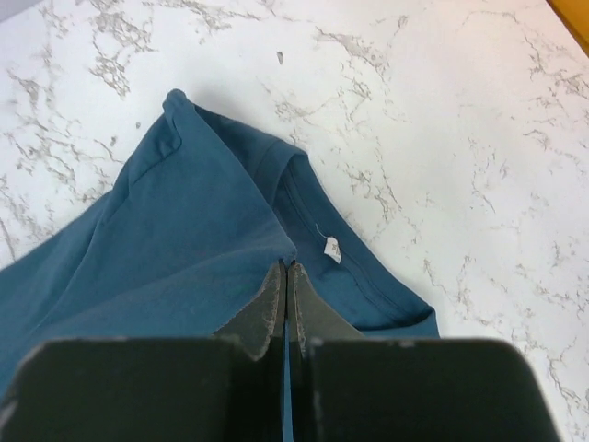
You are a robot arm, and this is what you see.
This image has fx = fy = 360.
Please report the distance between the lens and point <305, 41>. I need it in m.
Roughly 0.321 m from the viewpoint.
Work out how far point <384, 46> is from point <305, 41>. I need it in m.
About 0.070 m, straight-line.
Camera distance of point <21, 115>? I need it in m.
Around 0.338 m.
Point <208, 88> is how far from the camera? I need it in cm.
Somewhere near 32.3 cm.
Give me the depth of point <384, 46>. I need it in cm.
I'd estimate 31.3 cm.
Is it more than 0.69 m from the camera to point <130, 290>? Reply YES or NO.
NO
